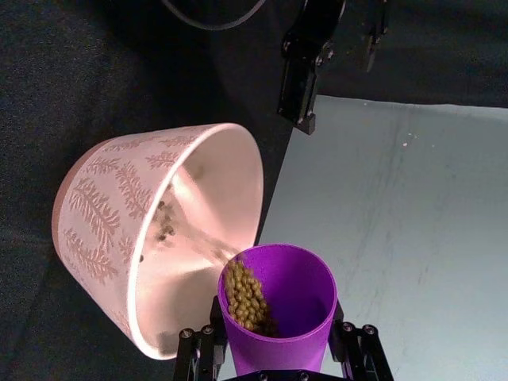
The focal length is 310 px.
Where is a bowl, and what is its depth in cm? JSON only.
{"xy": [96, 209], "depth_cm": 14.3}
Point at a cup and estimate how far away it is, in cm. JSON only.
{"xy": [290, 289], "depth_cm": 16.4}
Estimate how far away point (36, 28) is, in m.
0.140
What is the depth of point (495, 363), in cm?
60.3
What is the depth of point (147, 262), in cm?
23.0
